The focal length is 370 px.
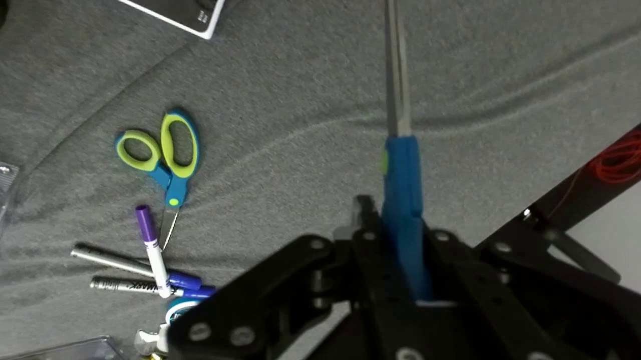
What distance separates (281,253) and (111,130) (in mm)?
347

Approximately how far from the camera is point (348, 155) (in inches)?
17.93

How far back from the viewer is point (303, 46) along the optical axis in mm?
369

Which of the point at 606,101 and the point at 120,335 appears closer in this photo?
the point at 606,101

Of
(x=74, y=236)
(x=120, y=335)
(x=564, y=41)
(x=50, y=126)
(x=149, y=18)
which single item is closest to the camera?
(x=149, y=18)

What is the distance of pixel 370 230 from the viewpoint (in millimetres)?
131

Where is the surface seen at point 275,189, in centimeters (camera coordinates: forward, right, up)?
(46.4, -5.6, -0.9)

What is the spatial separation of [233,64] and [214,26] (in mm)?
41

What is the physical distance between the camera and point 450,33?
15.31 inches

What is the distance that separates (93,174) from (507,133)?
505mm

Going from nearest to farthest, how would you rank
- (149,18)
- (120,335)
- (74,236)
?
1. (149,18)
2. (74,236)
3. (120,335)

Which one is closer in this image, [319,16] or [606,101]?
[319,16]

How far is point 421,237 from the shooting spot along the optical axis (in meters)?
0.13

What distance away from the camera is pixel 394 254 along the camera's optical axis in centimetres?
12.3

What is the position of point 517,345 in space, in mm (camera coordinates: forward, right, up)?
(73, 39, -32)

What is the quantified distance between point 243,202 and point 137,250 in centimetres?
15.5

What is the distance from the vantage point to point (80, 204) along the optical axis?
0.42m

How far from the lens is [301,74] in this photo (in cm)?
38.5

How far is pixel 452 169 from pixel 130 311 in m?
0.51

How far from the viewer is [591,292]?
0.325ft

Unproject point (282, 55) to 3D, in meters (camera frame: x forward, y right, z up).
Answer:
(0.370, -0.038, 0.128)

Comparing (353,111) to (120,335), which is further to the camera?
(120,335)

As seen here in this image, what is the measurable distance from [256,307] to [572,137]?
0.56 m
